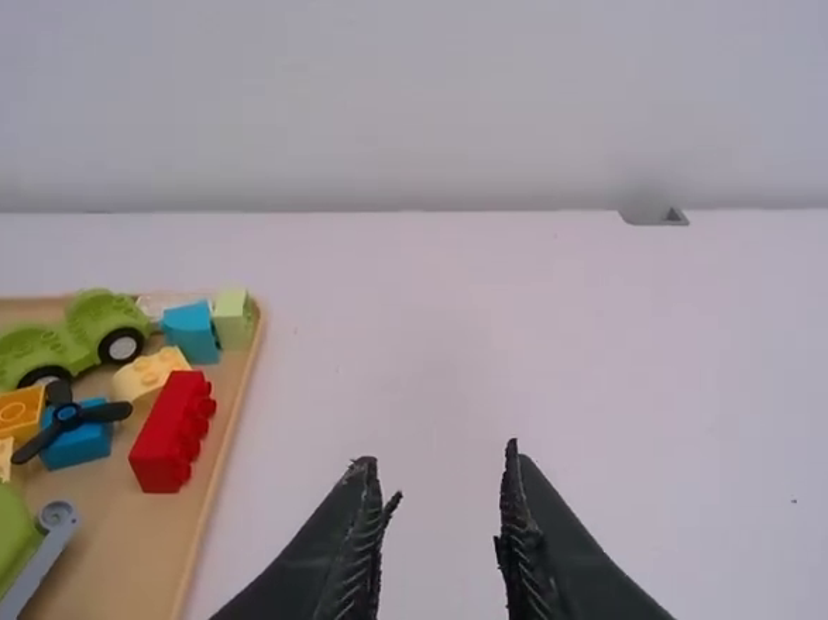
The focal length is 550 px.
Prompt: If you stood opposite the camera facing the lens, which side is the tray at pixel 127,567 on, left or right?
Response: right

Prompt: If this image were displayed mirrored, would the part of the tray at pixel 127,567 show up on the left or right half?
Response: right

